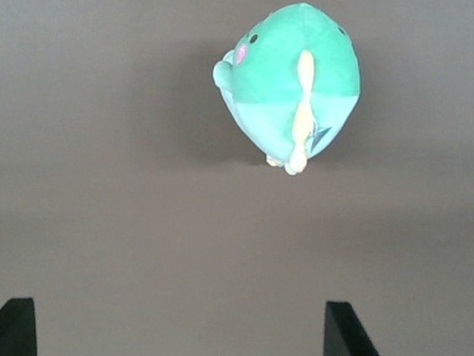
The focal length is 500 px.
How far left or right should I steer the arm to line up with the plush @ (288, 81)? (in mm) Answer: About 65mm to the right.
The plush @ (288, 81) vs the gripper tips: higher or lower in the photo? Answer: In the photo, the plush @ (288, 81) appears higher than the gripper tips.
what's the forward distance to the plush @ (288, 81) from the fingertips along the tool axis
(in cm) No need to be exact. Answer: 21cm more.
